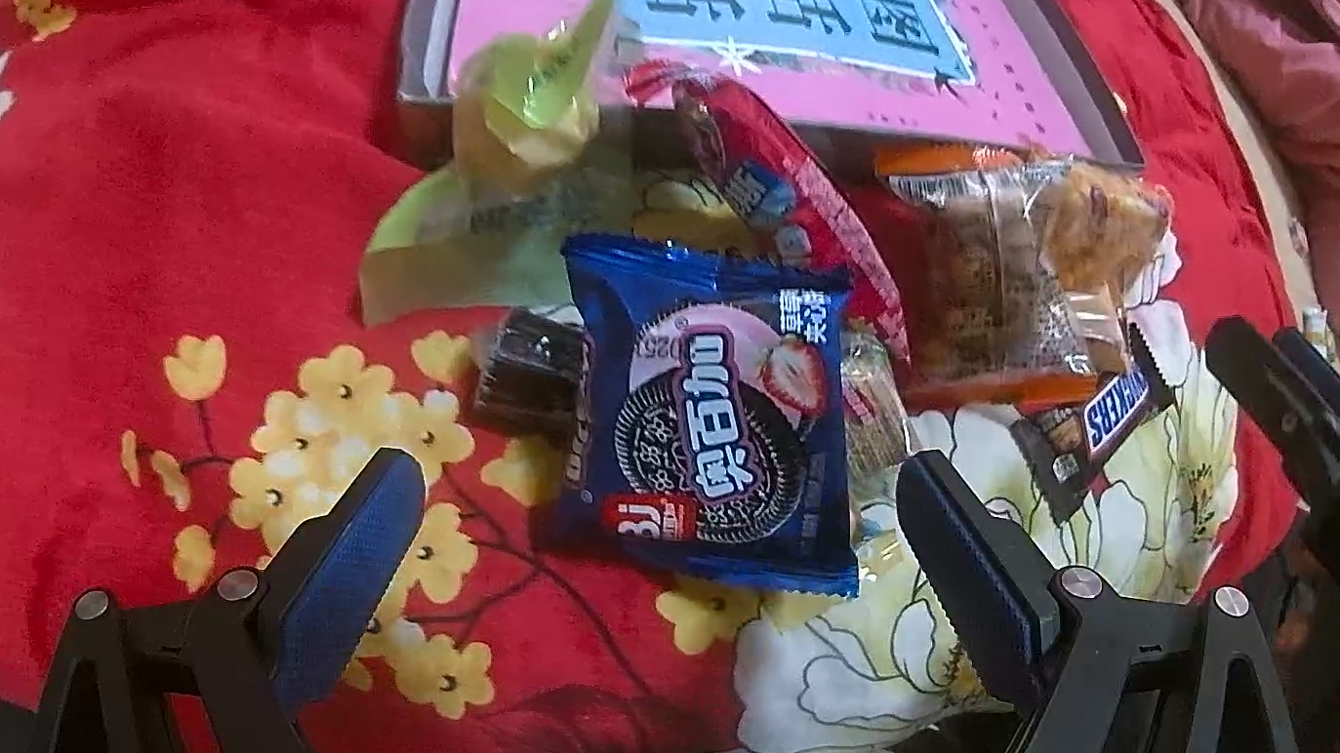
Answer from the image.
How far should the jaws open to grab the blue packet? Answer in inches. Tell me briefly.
roughly 2.1 in
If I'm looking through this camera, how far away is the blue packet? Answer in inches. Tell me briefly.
About 4.7 in from the camera.
